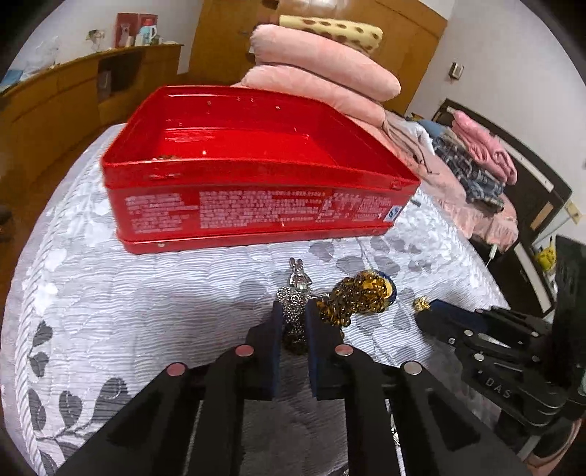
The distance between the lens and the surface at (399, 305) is 0.16 m.
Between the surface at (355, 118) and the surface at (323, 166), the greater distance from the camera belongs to the surface at (355, 118).
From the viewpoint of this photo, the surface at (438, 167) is 0.81 m away.
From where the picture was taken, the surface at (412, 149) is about 0.76 m away.
